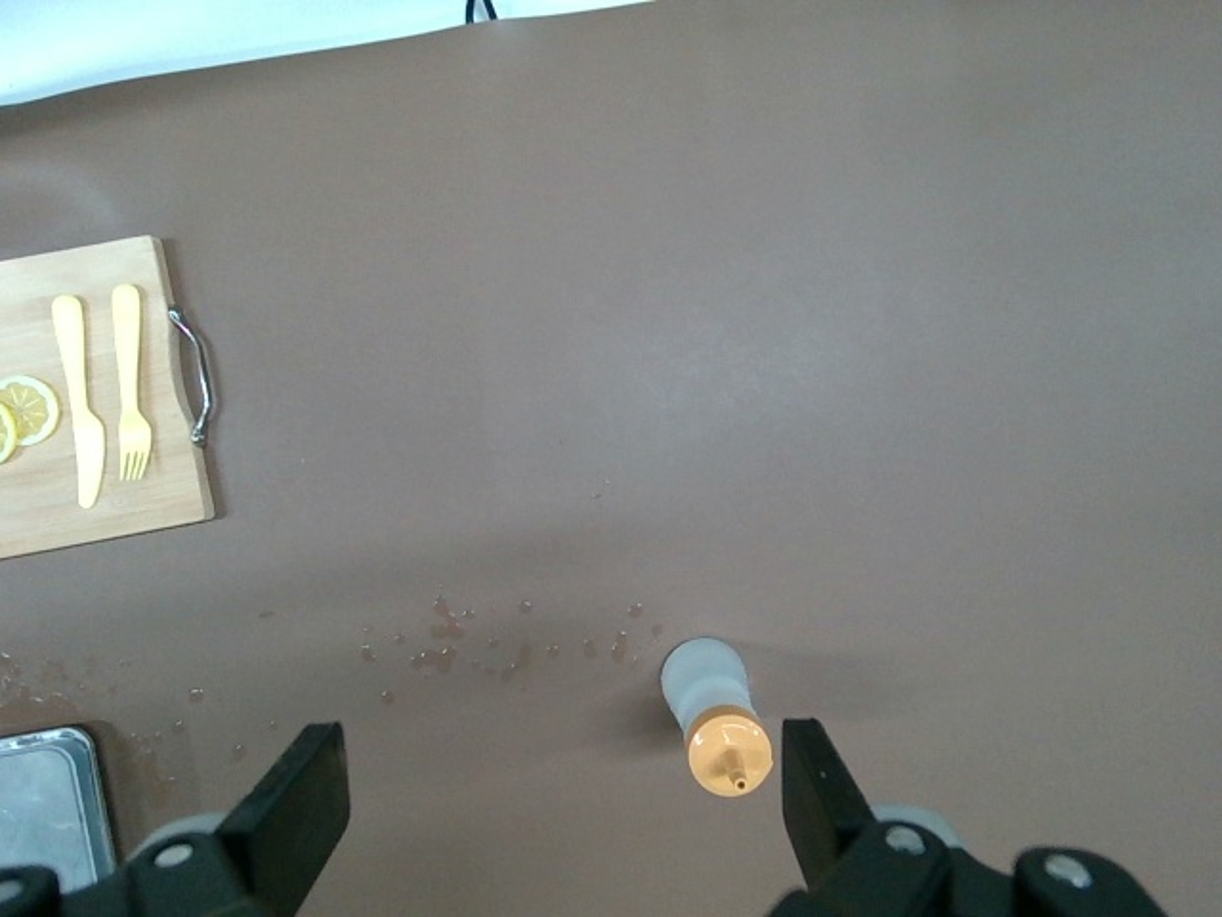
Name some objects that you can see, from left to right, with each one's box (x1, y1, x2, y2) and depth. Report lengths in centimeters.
1. wooden cutting board: [0, 237, 214, 558], 60.2 cm
2. lemon slice: [0, 376, 61, 447], 59.6 cm
3. lemon slice: [0, 403, 17, 464], 59.5 cm
4. gray metal tray: [0, 728, 115, 892], 58.6 cm
5. wooden knife: [52, 296, 105, 508], 59.7 cm
6. wooden fork: [113, 285, 151, 481], 59.9 cm

